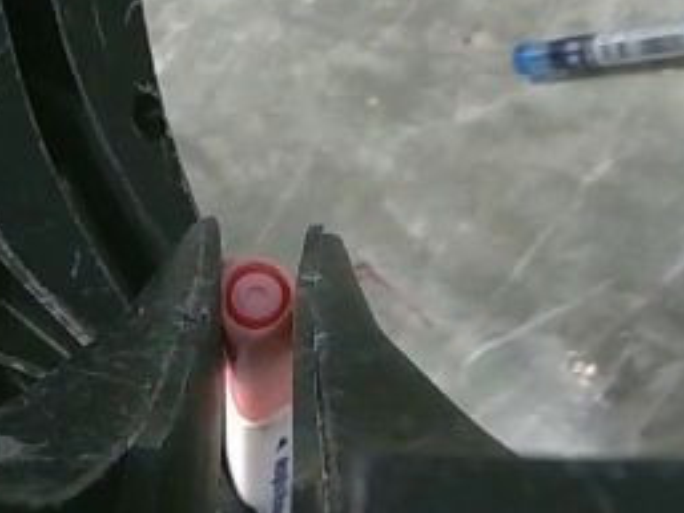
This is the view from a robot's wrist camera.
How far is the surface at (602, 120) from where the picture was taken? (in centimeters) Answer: Roughly 29.4 cm.
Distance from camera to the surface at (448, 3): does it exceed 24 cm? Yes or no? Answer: Yes.
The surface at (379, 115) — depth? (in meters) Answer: Roughly 0.354 m.
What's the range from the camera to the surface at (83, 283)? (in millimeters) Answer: Roughly 178 mm.
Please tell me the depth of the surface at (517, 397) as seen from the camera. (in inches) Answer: Roughly 11.8 in.
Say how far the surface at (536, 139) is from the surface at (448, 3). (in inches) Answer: Roughly 2.5 in.
